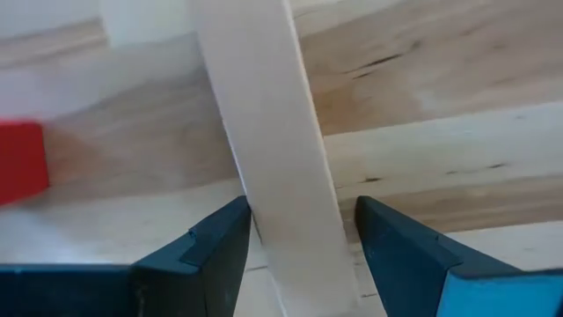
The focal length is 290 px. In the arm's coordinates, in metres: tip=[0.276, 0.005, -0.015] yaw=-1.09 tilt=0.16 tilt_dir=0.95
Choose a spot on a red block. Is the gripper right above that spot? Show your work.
Red block: at (18, 163)
Going straight down, the gripper lands at: (309, 210)
Error right in the picture ≈ -0.110 m
Error up in the picture ≈ 0.019 m
Picture right, in the arm's axes = (cos(yaw), sin(yaw)) = (cos(-1.09), sin(-1.09)) = (0.462, -0.887)
Picture up, in the arm's axes = (-sin(yaw), cos(yaw)) = (0.887, 0.462)
Move = error right × picture right + error up × picture up = -0.110 × (0.462, -0.887) + 0.019 × (0.887, 0.462) = (-0.034, 0.106) m
New position = tip + move = (0.276, 0.005) + (-0.034, 0.106) = (0.242, 0.111) m
Length of the move = √((-0.034)² + 0.106²) = 0.111 m
Lined up (within 0.02 m)? 0.111 ≥ 0.02, so no
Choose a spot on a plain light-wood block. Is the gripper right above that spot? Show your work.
Plain light-wood block: at (281, 151)
Going straight down, the gripper lands at: (309, 210)
Error right in the picture ≈ -0.009 m
Error up in the picture ≈ 0.025 m
Picture right, in the arm's axes = (cos(yaw), sin(yaw)) = (cos(-1.09), sin(-1.09)) = (0.462, -0.887)
Picture up, in the arm's axes = (-sin(yaw), cos(yaw)) = (0.887, 0.462)
Move = error right × picture right + error up × picture up = -0.009 × (0.462, -0.887) + 0.025 × (0.887, 0.462) = (0.018, 0.020) m
New position = tip + move = (0.276, 0.005) + (0.018, 0.020) = (0.294, 0.025) m
Length of the move = √(0.018² + 0.020²) = 0.027 m
Lined up (within 0.02 m)? 0.027 ≥ 0.02, so no
